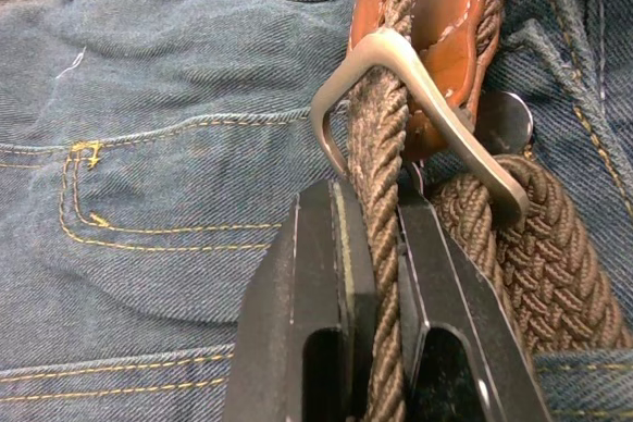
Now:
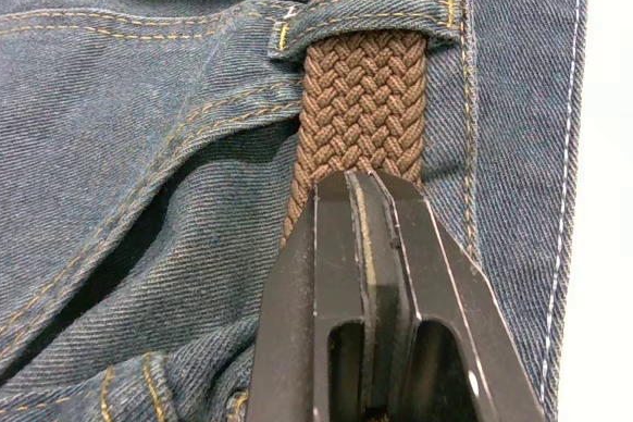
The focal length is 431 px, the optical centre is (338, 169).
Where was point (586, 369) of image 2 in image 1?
out of view
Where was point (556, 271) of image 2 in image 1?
out of view
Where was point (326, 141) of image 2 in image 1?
moved
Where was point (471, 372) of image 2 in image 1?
on the gripper
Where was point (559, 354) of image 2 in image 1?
out of view
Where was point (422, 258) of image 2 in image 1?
on the gripper
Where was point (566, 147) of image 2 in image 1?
out of view
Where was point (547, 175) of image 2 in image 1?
out of view
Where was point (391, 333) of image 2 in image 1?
on the gripper
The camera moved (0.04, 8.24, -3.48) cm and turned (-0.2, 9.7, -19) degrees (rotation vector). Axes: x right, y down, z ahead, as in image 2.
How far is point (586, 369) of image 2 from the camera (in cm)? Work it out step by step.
Same point in image 1: out of view, so can't triangulate
Depth by eye ≈ 9.2 cm
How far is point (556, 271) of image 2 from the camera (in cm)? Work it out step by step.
Same point in image 1: out of view, so can't triangulate
Depth by eye ≈ 9.8 cm
